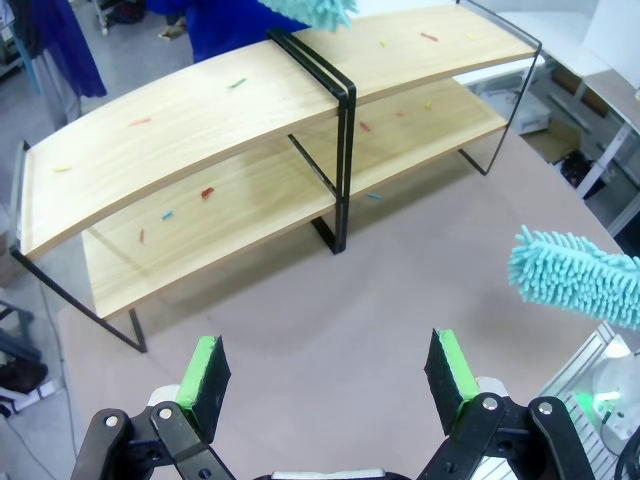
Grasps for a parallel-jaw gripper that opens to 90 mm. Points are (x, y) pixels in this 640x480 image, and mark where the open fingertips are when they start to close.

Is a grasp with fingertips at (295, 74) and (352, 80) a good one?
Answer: Yes

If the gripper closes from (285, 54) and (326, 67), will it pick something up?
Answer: No

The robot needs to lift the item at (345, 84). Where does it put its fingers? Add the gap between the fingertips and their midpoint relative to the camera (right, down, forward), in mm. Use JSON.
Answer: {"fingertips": [[292, 78], [324, 51]], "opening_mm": 77, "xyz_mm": [-13, -232, 427]}

